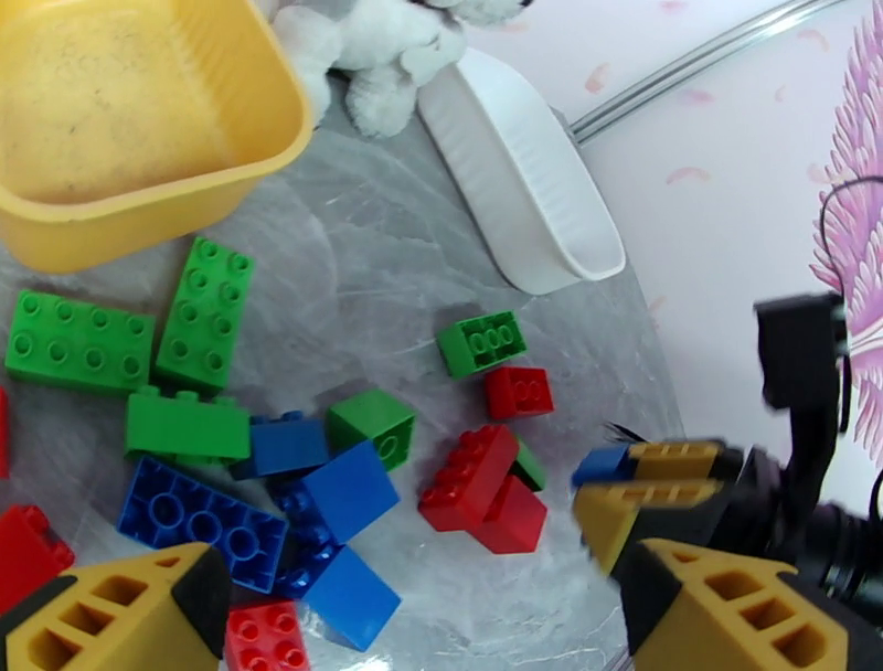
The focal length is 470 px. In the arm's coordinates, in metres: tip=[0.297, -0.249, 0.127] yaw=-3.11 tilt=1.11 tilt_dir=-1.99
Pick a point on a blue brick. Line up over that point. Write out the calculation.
Blue brick: at (170, 509)
Where the gripper would land: (264, 558)
Gap right in the picture ≈ -0.039 m
Gap up in the picture ≈ 0.013 m
Picture right, in the arm's axes = (cos(yaw), sin(yaw)) = (cos(-3.11), sin(-3.11)) = (-1.000, -0.032)
Picture up, in the arm's axes = (-sin(yaw), cos(yaw)) = (0.032, -1.000)
Move = gap right * picture right + gap up * picture up = -0.039 * (-1.000, -0.032) + 0.013 * (0.032, -1.000) = (0.039, -0.012) m
New position = tip + move = (0.297, -0.249) + (0.039, -0.012) = (0.336, -0.261) m
Length of the move = sqrt(0.039^2 + (-0.012)^2) = 0.041 m
Lined up before moving (within 0.02 m)? 0.041 >= 0.02, so no
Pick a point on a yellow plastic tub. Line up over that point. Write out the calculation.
Yellow plastic tub: at (148, 113)
Where the gripper would land: (264, 558)
Gap right in the picture ≈ -0.109 m
Gap up in the picture ≈ 0.205 m
Picture right, in the arm's axes = (cos(yaw), sin(yaw)) = (cos(-3.11), sin(-3.11)) = (-1.000, -0.032)
Picture up, in the arm's axes = (-sin(yaw), cos(yaw)) = (0.032, -1.000)
Move = gap right * picture right + gap up * picture up = -0.109 * (-1.000, -0.032) + 0.205 * (0.032, -1.000) = (0.116, -0.202) m
New position = tip + move = (0.297, -0.249) + (0.116, -0.202) = (0.413, -0.451) m
Length of the move = sqrt(0.116^2 + (-0.202)^2) = 0.233 m
Lined up before moving (within 0.02 m)? 0.233 >= 0.02, so no
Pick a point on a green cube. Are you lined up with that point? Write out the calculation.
Green cube: at (372, 415)
Where the gripper would land: (264, 558)
Gap right in the picture ≈ 0.046 m
Gap up in the picture ≈ 0.070 m
Picture right, in the arm's axes = (cos(yaw), sin(yaw)) = (cos(-3.11), sin(-3.11)) = (-1.000, -0.032)
Picture up, in the arm's axes = (-sin(yaw), cos(yaw)) = (0.032, -1.000)
Move = gap right * picture right + gap up * picture up = 0.046 * (-1.000, -0.032) + 0.070 * (0.032, -1.000) = (-0.044, -0.071) m
New position = tip + move = (0.297, -0.249) + (-0.044, -0.071) = (0.253, -0.320) m
Length of the move = sqrt((-0.044)^2 + (-0.071)^2) = 0.084 m
Lined up (within 0.02 m)? 0.084 >= 0.02, so no
